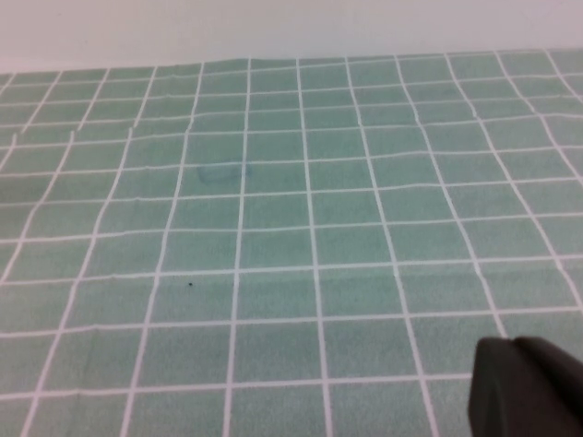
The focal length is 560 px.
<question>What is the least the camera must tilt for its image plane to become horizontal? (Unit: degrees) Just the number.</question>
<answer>50</answer>
